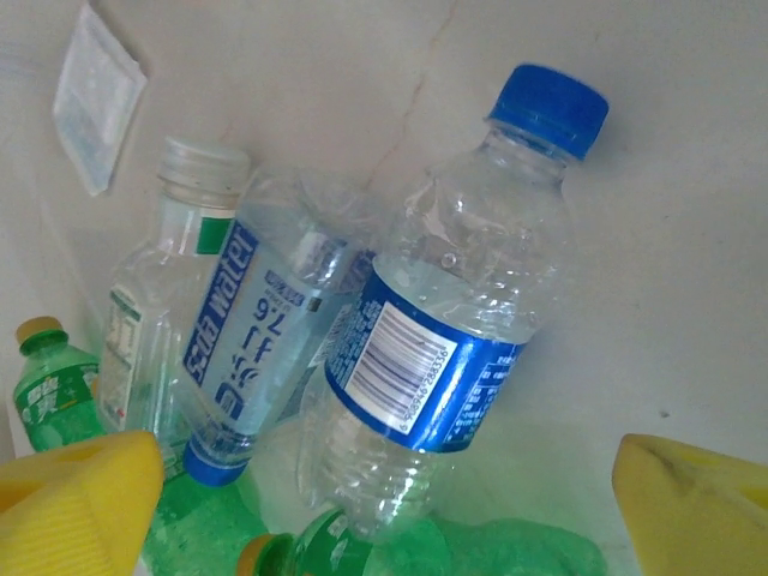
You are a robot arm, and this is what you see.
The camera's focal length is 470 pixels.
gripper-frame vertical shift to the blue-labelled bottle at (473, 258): 0.022 m up
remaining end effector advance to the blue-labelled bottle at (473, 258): 0.048 m
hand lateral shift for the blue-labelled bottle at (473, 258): 0.023 m to the right
